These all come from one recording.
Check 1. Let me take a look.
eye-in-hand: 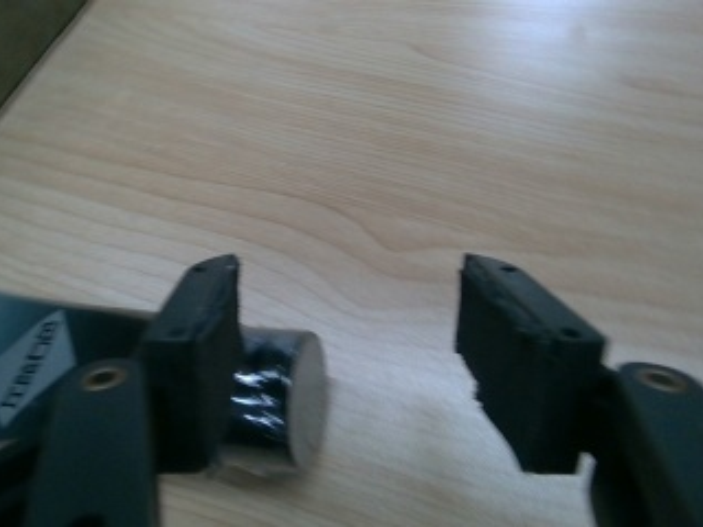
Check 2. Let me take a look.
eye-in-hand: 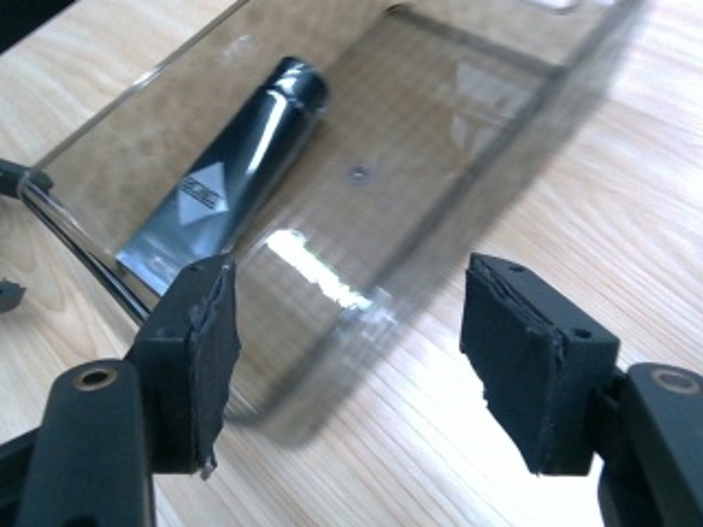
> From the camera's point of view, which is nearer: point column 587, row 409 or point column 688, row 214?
Point column 587, row 409
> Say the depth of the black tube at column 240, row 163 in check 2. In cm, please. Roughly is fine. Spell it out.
Twenty-five centimetres
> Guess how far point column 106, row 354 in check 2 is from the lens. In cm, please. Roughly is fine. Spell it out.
Twenty-four centimetres
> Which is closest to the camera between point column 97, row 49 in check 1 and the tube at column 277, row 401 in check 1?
The tube at column 277, row 401 in check 1
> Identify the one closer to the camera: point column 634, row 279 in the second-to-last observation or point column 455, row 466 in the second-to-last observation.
Point column 455, row 466 in the second-to-last observation
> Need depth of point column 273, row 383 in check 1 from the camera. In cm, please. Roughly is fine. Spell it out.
Twelve centimetres
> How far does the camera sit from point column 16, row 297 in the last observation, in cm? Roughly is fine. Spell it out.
Twenty-three centimetres
